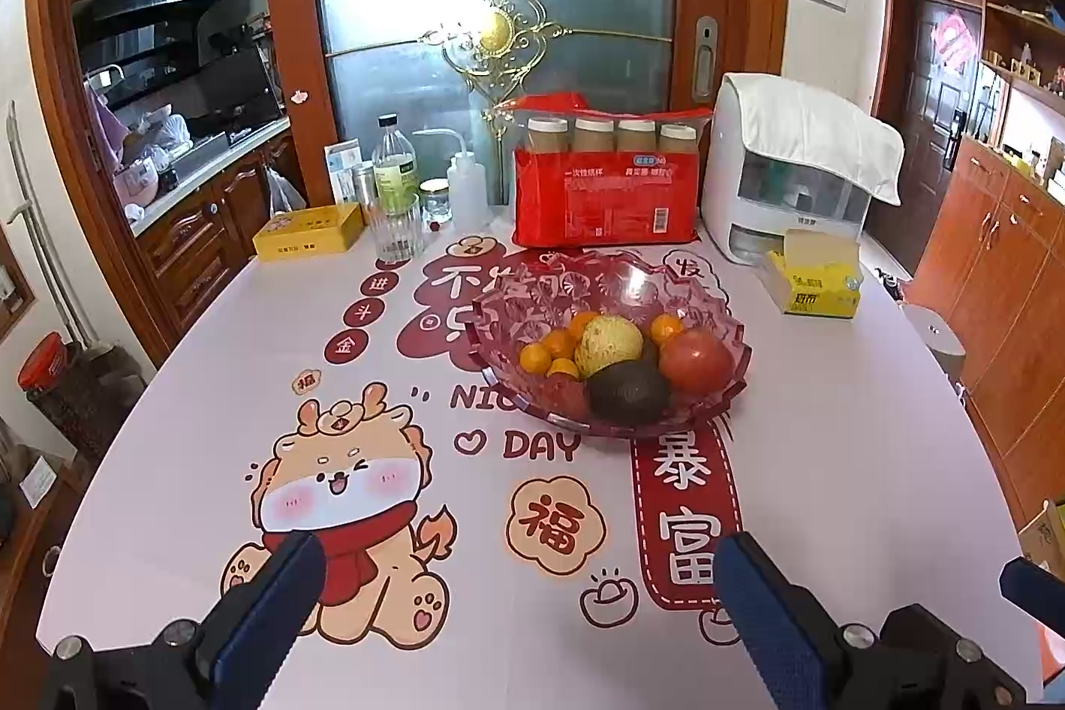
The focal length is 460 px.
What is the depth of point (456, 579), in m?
0.338
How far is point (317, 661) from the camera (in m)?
0.289
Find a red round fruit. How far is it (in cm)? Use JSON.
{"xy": [694, 361], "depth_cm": 36.3}
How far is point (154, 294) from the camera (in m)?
1.080
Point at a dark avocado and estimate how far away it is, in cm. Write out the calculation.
Location: (631, 395)
Edges: (589, 399), (669, 387)
Size in pixels = sqrt((669 - 589)^2 + (399 - 387)^2) = 81 px
True size: about 6.9 cm
Distance from the camera = focal length * true size / size in pixels = 460 * 6.9 / 81 = 39.2 cm
